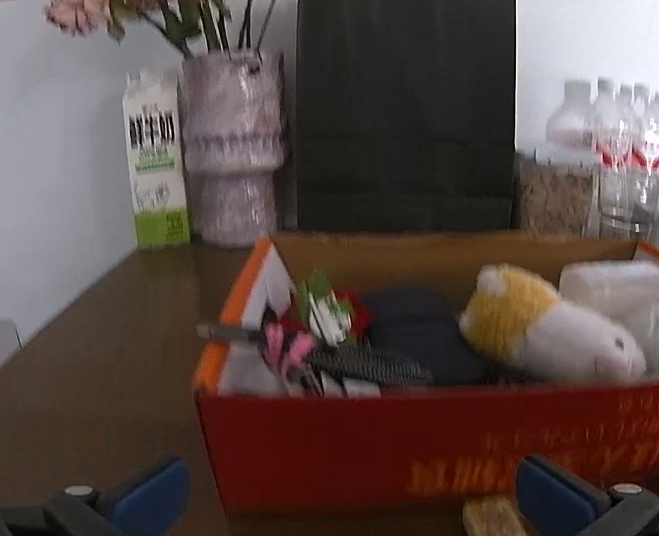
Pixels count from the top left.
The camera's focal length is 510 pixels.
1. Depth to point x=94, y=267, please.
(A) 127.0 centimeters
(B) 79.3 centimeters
B
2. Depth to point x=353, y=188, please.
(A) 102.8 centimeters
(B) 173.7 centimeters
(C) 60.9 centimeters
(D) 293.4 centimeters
C
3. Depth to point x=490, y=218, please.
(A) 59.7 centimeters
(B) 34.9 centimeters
A
